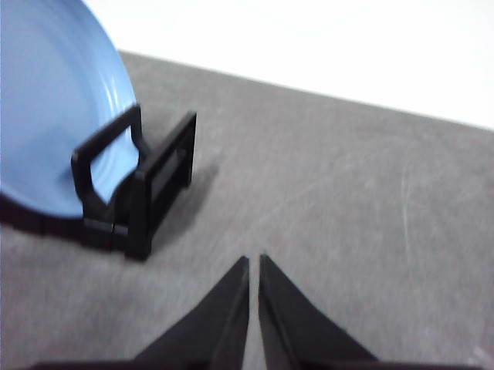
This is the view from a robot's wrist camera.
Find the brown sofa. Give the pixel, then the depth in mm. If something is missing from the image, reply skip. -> skip
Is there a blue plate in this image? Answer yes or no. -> yes
